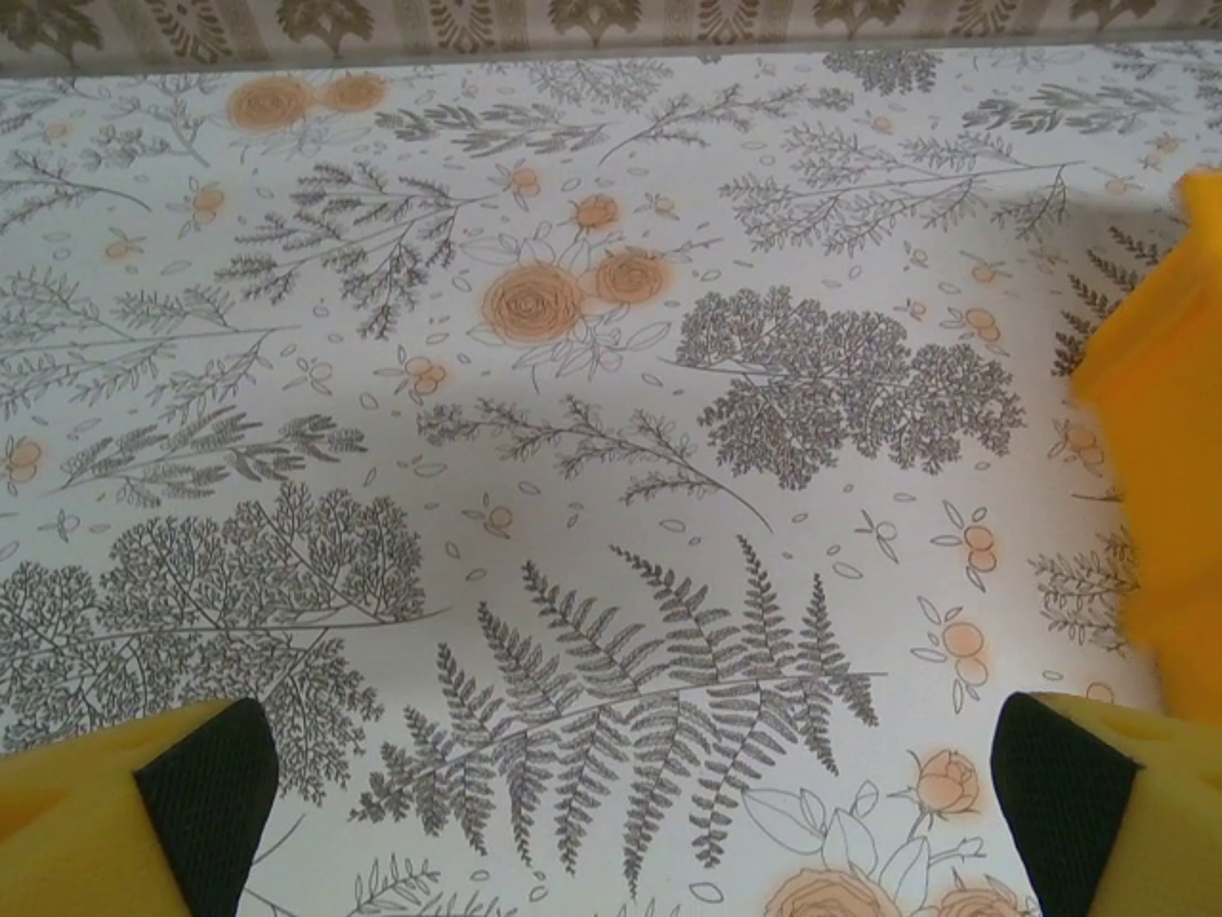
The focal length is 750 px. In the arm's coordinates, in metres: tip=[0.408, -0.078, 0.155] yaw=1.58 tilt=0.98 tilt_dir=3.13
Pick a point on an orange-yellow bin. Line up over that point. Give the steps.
Orange-yellow bin: pixel (1148, 377)
Going straight down, the gripper lands at: (619, 821)
Error right in the image ≈ 0.173 m
Error up in the image ≈ 0.125 m
Image right, in the arm's axes = (cos(yaw), sin(yaw)) = (cos(1.58), sin(1.58)) = (-0.009, 1.000)
Image up, in the arm's axes = (-sin(yaw), cos(yaw)) = (-1.000, -0.009)
Move = error right · image right + error up · image up = 0.173 · (-0.009, 1.000) + 0.125 · (-1.000, -0.009) = (-0.127, 0.172) m
New position = tip + move = (0.408, -0.078) + (-0.127, 0.172) = (0.281, 0.094) m
Distance to move = √((-0.127)² + 0.172²) = 0.214 m
Lined up already (within 0.02 m)? 0.214 ≥ 0.02, so no
